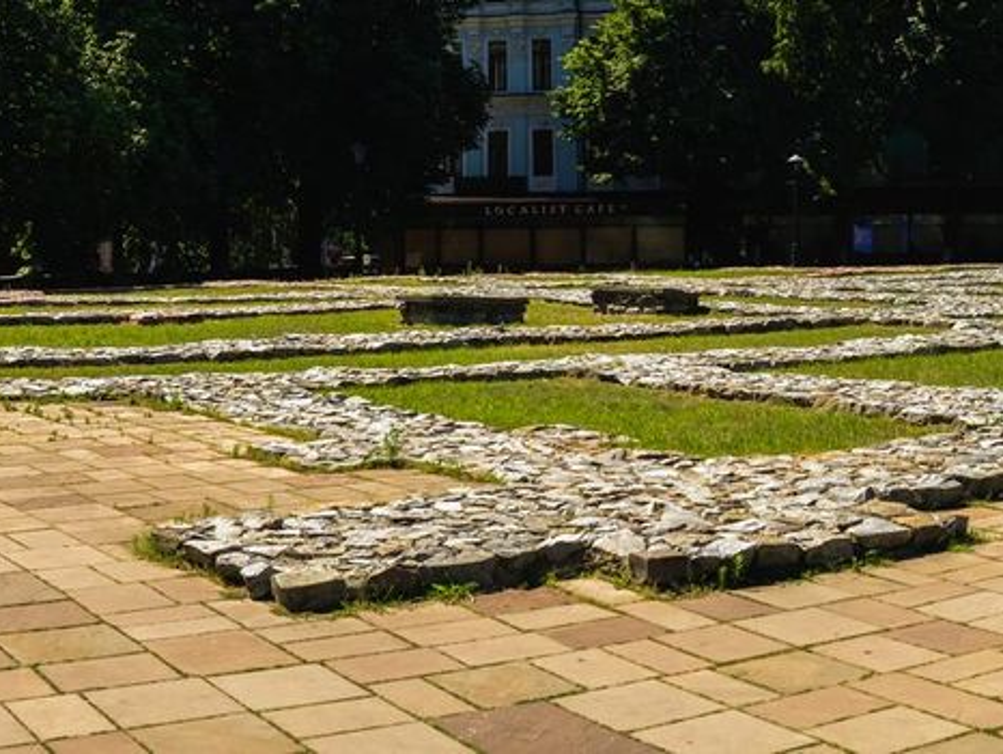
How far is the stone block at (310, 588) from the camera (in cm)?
785.9
